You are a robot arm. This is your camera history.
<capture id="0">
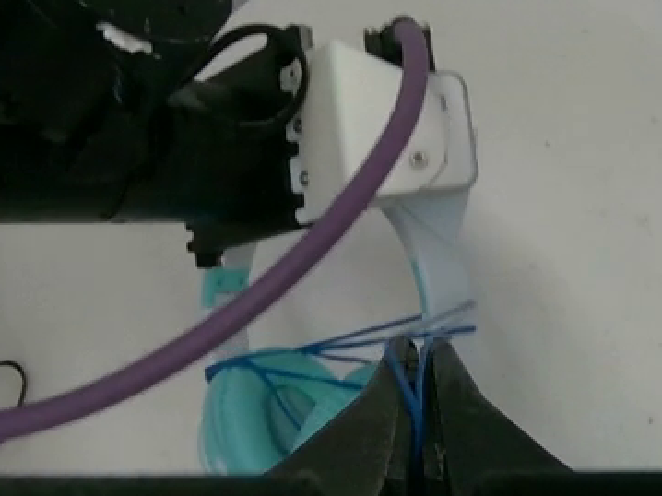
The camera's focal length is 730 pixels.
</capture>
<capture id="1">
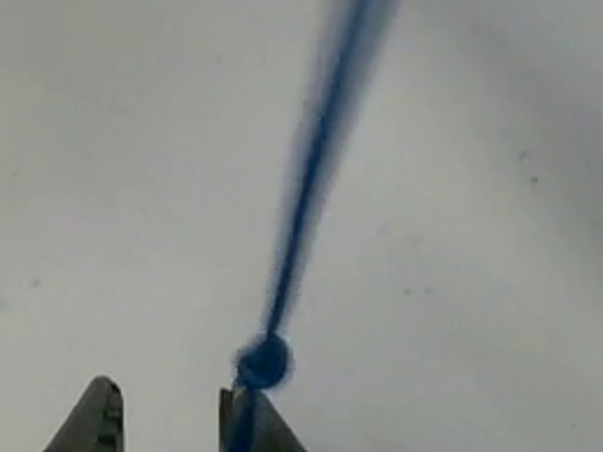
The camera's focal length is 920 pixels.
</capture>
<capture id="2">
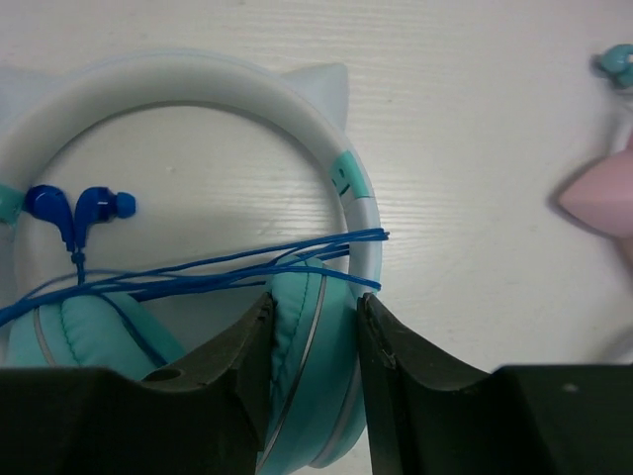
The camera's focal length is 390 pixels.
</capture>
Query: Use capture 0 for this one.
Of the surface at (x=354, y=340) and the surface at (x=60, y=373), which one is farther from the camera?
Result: the surface at (x=60, y=373)
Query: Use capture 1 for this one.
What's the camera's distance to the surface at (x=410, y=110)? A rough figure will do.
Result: roughly 35 cm
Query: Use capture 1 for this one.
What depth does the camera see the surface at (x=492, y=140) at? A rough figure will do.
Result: roughly 33 cm
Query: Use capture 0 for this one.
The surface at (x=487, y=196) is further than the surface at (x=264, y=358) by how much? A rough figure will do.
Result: roughly 18 cm
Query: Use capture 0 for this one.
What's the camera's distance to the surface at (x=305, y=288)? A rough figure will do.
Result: roughly 59 cm
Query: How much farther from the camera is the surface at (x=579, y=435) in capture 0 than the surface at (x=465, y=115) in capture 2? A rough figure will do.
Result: 23 cm
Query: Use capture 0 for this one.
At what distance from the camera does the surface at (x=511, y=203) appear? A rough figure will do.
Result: roughly 54 cm
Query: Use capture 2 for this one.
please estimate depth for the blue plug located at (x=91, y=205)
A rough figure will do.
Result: roughly 18 cm
